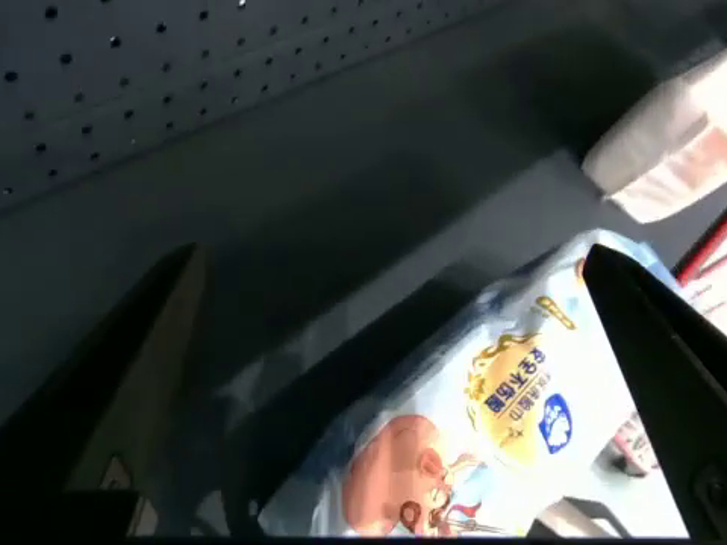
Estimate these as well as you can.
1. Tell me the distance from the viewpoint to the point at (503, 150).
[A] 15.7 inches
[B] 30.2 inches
[A] 15.7 inches
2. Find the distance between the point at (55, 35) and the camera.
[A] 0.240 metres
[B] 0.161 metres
[A] 0.240 metres
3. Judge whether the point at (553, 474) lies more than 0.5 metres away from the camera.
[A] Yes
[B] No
[B] No
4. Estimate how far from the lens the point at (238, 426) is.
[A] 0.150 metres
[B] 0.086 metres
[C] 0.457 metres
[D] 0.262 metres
[D] 0.262 metres
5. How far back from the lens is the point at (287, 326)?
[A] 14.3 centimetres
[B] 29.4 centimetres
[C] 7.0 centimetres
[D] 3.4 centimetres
[B] 29.4 centimetres
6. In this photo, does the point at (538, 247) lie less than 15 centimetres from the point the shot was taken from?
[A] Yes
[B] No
[B] No
